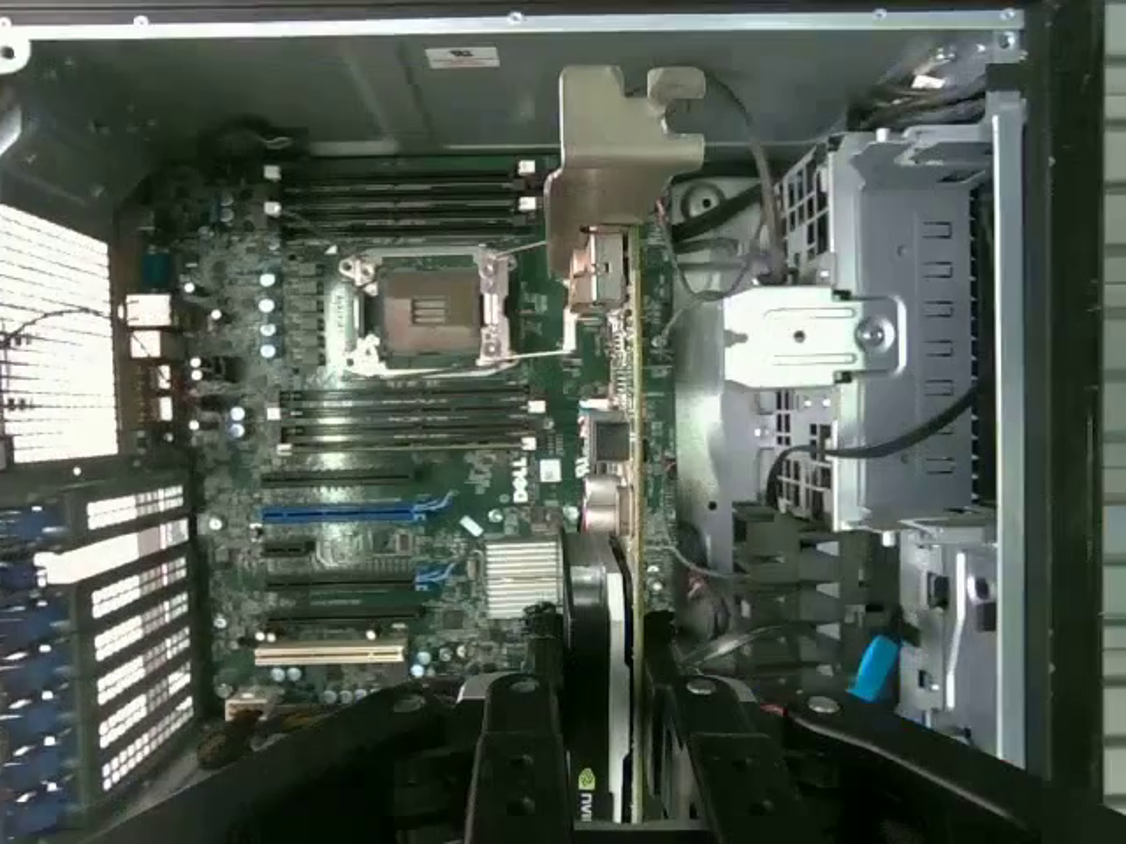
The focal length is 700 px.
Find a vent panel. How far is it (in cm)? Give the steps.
Position in the image: (51, 334)
Edge pixels: (50, 222), (60, 459)
Size in the image = √((60 - 50)² + (459 - 222)²) = 237 px
True size ≈ 11.1 cm
Depth = focal length × true size / size in the image = 700 × 11.1 / 237 = 32.8 cm
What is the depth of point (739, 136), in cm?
38.3
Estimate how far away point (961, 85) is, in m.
0.293
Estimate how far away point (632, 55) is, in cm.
28.8
